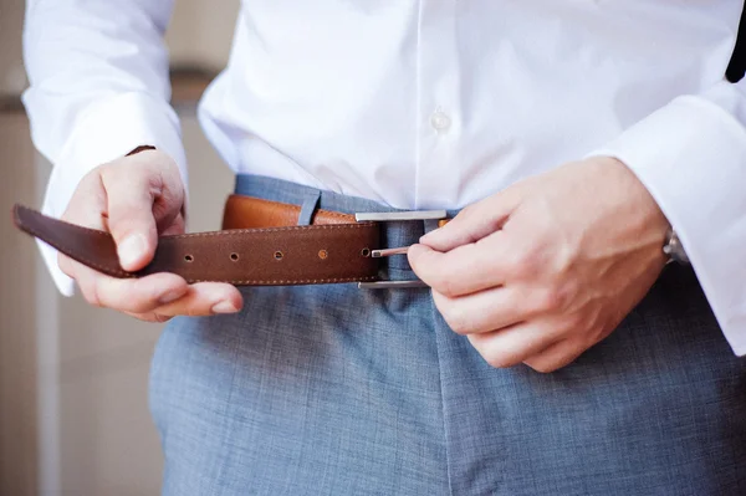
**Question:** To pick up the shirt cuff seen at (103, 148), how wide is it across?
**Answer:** around 3.0in

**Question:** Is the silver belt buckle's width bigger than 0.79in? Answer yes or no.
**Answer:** yes

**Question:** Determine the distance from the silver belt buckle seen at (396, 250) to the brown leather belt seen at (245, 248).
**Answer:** around 3.2in

